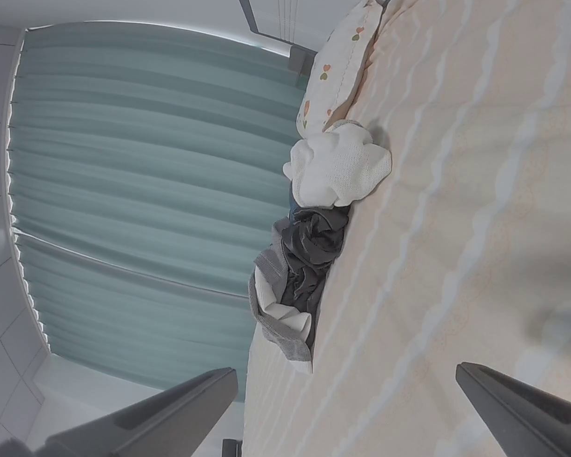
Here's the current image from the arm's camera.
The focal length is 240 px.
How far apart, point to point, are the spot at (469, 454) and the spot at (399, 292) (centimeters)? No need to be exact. 14 centimeters.
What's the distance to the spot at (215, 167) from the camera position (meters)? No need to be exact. 1.58 meters.
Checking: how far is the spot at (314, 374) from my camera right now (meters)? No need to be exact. 0.37 meters.
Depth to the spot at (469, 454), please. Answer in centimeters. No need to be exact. 8 centimeters.
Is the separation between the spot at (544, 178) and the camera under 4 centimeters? No.
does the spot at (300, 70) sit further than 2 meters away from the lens No.
